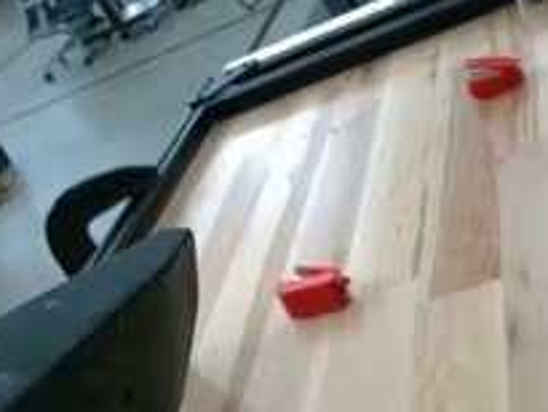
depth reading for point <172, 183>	752 mm.
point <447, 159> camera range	535 mm.
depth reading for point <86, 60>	5746 mm.
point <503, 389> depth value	341 mm.
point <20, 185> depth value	4547 mm.
